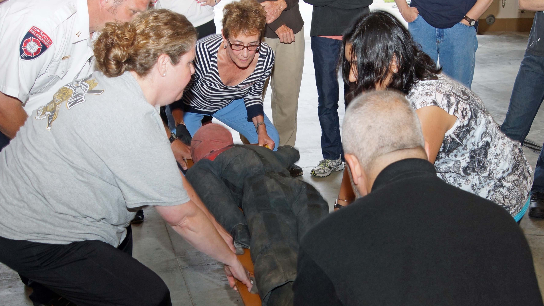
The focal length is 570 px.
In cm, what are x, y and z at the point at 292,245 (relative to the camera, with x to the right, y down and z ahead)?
(8, 34, 207)

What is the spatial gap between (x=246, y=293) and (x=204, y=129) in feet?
3.72

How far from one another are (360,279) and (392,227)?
0.38ft

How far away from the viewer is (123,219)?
76.1 inches

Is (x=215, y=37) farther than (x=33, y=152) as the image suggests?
Yes

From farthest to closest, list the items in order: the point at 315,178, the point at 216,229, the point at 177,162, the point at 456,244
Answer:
the point at 315,178
the point at 177,162
the point at 216,229
the point at 456,244

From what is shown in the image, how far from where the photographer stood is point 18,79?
233 cm

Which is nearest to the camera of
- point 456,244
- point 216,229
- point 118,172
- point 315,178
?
point 456,244

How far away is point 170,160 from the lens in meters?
1.75

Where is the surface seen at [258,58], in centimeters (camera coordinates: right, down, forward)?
(-8, -55, 338)

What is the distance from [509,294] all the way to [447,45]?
122 inches

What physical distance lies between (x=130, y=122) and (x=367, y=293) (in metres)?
0.94

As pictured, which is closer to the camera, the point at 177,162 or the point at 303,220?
the point at 303,220

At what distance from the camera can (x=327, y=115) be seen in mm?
4200

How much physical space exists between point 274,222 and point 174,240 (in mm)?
1369

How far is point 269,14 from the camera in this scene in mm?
4094

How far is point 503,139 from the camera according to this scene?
2.08m

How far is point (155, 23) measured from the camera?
174 cm

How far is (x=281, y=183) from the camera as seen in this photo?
2414mm

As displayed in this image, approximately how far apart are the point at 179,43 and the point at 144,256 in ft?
5.86

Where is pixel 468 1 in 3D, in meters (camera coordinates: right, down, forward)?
(1.28, -0.99, 3.77)

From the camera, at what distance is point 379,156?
126 cm

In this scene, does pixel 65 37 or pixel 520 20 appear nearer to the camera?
pixel 65 37
